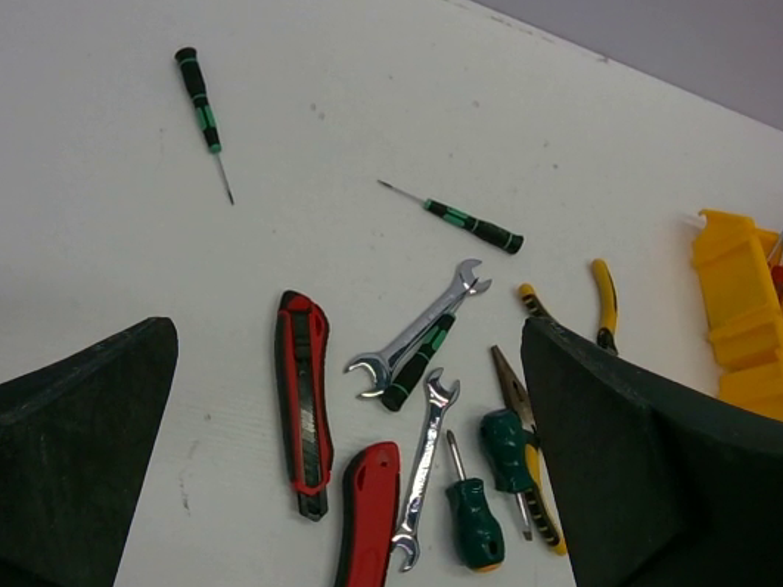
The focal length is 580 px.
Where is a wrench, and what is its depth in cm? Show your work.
Position in the image: (440, 398)
Edges: (402, 571), (442, 387)
Span in pixels = sqrt((442 - 402)**2 + (571 - 387)**2) = 188 px
Actual span ~ 13.4 cm
Distance from the camera = focal length * actual span / span in pixels = 580 * 13.4 / 188 = 41.3 cm
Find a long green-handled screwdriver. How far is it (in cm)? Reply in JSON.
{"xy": [488, 232], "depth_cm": 52.7}
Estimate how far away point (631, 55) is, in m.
0.729
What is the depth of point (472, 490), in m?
0.409
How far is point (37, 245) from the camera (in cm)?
39.4
